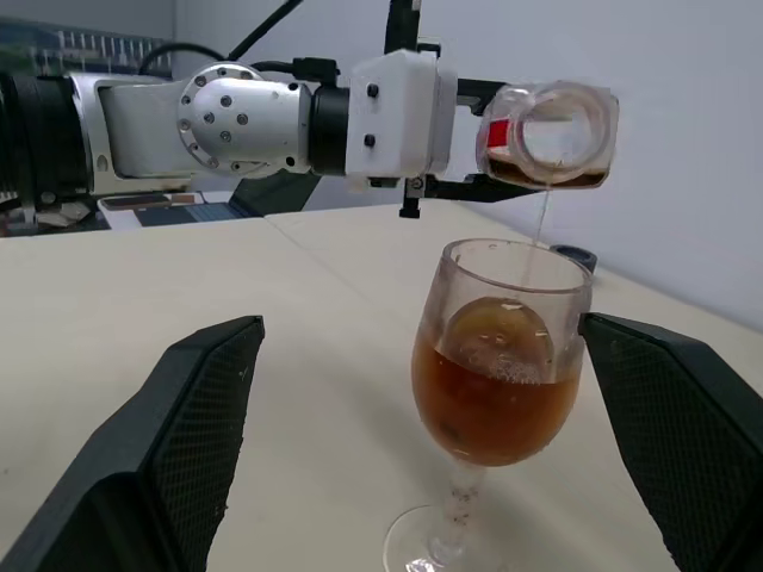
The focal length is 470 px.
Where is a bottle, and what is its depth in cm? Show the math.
Position in the image: (537, 119)
Edges: (481, 127), (614, 142)
Apparent size = √((614 − 481)² + (142 − 127)²) = 134 px
Actual size ≈ 5.5 cm
Distance = focal length × actual size / apparent size = 470 × 5.5 / 134 = 19.3 cm
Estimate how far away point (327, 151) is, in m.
0.239
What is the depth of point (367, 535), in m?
0.260
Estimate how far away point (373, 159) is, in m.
0.193
